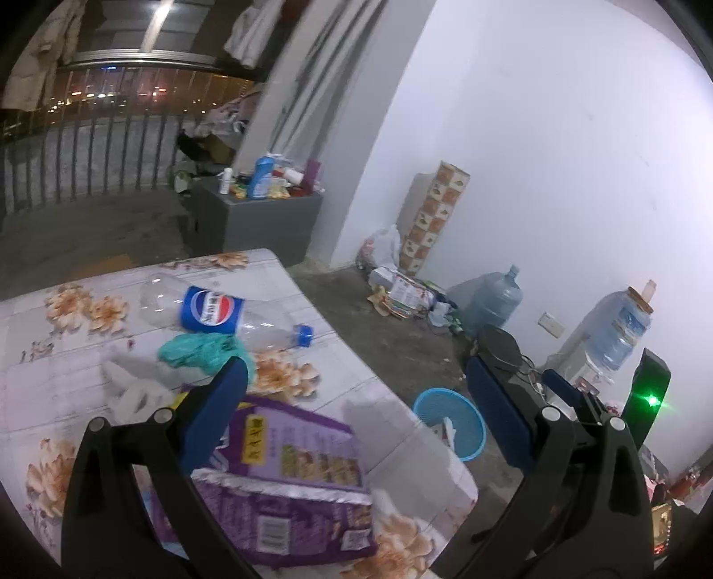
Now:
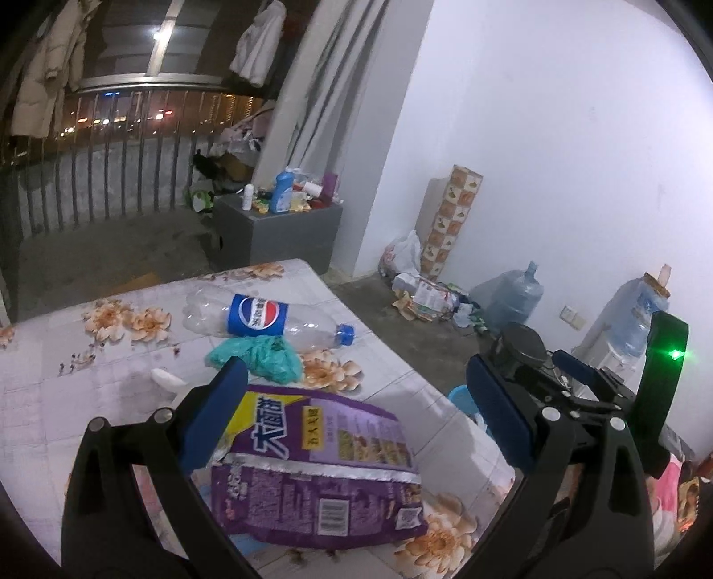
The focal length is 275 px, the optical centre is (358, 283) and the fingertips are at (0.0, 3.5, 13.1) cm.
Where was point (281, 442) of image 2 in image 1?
[221, 453]
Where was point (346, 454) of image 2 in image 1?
[288, 470]
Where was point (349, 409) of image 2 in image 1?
[298, 420]
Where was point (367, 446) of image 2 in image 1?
[313, 462]
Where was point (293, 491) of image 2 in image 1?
[232, 506]
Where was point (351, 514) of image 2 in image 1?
[292, 533]
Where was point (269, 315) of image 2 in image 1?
[223, 311]
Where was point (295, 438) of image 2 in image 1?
[235, 450]
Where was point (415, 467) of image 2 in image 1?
[366, 487]
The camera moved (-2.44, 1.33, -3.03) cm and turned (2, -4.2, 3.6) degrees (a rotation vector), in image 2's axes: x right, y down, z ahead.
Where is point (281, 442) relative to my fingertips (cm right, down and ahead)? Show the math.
Match in image 1: (221, 453)
Lens distortion: too large to triangulate
Estimated depth ~ 20.9 cm
Right of the camera ~ -6.9 cm
Down from the camera ~ 14.2 cm
From the fingertips = (right, down, depth) - fingertips = (-6.9, 14.2, 20.9) - (0.0, 3.5, 13.1) = (-6.9, 10.7, 7.8) cm
If I closed now, would that point be between the fingertips? no
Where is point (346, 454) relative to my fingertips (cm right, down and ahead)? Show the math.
Match in image 1: (288, 470)
Lens distortion: too large to triangulate
Estimated depth ~ 21.7 cm
Right of the camera ~ -1.1 cm
Down from the camera ~ 15.7 cm
From the fingertips = (right, down, depth) - fingertips = (-1.1, 15.7, 21.7) - (0.0, 3.5, 13.1) = (-1.1, 12.2, 8.6) cm
If I closed now, would that point be between the fingertips? no
